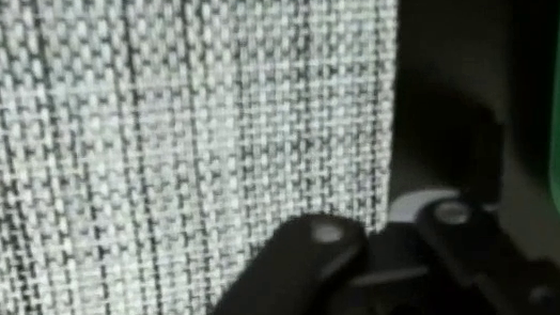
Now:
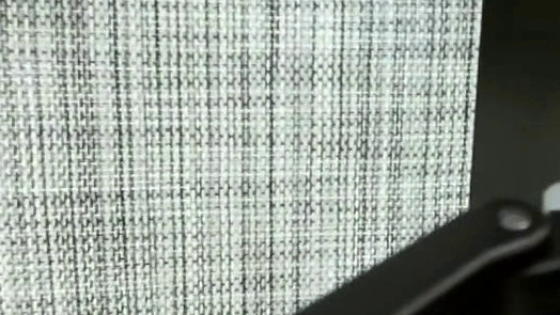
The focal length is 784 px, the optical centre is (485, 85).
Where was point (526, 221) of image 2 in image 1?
on the gripper
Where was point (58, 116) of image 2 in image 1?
out of view
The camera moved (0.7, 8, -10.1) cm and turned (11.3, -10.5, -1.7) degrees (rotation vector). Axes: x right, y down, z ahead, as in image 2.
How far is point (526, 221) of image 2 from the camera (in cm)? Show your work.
Same point in image 1: it moves with the camera, so can't triangulate
Depth ≈ 11.9 cm
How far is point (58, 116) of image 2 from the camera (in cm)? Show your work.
Same point in image 1: out of view, so can't triangulate
Depth ≈ 23.5 cm
